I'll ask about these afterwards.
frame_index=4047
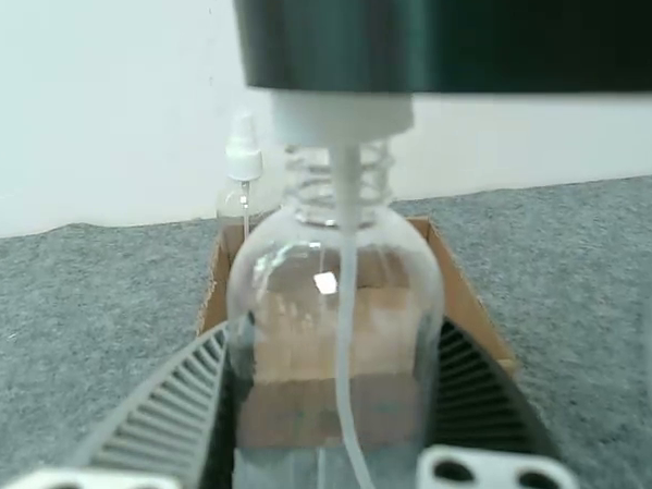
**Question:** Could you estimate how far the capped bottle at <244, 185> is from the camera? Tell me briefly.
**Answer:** About 356 millimeters.

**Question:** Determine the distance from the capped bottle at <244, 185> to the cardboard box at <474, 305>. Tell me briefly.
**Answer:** Estimated: 181 millimeters.

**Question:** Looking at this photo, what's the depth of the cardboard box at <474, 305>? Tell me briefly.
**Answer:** Approximately 333 millimeters.

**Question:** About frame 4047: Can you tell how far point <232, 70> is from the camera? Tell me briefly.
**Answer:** About 519 millimeters from the camera.

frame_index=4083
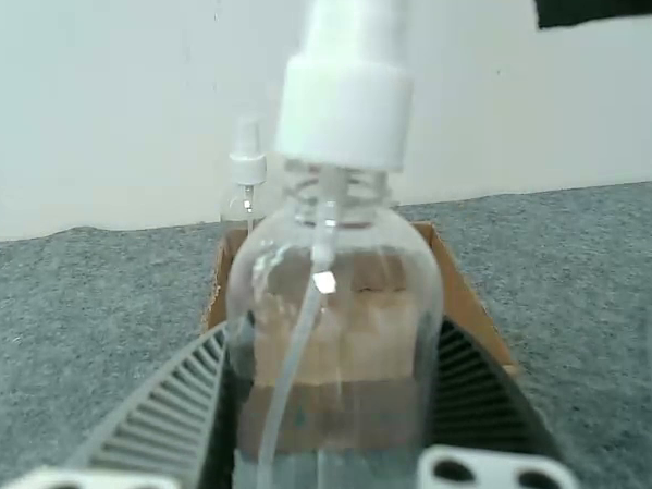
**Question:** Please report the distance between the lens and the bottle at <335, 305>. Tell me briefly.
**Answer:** Looks like 90 millimeters.

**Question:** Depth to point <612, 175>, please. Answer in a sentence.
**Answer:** It's about 674 millimeters away.

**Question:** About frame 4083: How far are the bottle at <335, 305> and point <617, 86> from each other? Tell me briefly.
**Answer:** About 656 millimeters.

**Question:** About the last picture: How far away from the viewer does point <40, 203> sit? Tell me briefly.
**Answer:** About 560 millimeters from the camera.

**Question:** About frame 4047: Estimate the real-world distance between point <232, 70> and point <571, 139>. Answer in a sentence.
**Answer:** They're about 435 millimeters apart.

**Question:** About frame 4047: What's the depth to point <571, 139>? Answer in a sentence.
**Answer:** I'd estimate 639 millimeters.

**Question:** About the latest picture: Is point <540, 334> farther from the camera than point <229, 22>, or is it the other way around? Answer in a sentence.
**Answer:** I'd go with point <229, 22>.

